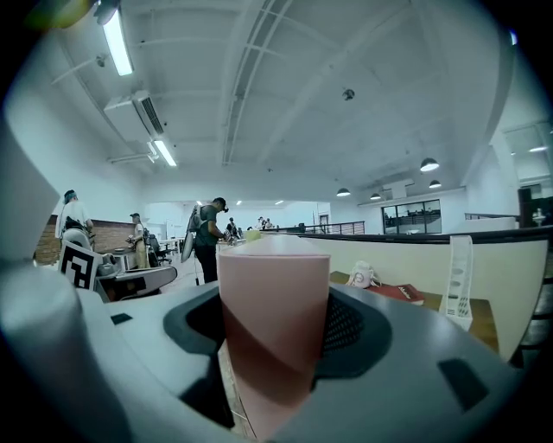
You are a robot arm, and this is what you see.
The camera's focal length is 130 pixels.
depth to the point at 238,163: 173.0 in
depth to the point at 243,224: 241.7 in
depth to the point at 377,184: 217.2 in
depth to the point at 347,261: 34.4 in
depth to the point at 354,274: 26.3 in
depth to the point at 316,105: 86.1 in
